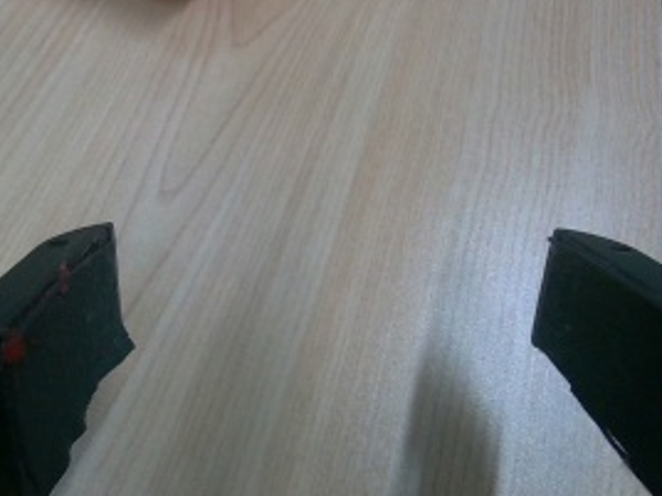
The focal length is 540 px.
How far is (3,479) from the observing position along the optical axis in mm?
66

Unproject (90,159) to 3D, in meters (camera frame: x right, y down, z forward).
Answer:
(-0.067, -0.025, 0.142)

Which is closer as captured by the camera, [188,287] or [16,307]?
[16,307]

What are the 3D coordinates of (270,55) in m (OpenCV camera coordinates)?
(-0.019, -0.060, 0.163)

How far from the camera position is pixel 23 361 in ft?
0.21

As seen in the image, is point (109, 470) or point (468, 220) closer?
point (109, 470)

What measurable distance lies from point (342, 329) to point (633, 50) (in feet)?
0.42

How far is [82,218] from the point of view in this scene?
5.27 inches

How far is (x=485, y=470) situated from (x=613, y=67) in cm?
12.5

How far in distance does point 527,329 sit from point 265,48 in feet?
0.36

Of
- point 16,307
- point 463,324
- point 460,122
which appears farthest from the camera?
point 460,122

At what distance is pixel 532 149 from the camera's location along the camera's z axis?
152 millimetres

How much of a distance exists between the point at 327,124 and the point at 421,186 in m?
0.03

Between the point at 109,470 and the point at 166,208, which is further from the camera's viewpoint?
the point at 166,208

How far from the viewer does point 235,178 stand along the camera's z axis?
0.466ft

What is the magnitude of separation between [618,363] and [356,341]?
0.06m

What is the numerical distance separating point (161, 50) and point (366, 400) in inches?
4.79

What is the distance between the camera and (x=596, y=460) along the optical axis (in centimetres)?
11.7

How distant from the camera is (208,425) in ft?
0.37

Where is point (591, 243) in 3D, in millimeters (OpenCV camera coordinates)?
(42, -1, 91)

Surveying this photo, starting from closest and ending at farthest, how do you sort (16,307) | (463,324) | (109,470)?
(16,307) < (109,470) < (463,324)

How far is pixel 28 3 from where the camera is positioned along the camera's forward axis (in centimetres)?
17.0

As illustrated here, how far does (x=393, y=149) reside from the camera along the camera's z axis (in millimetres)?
149
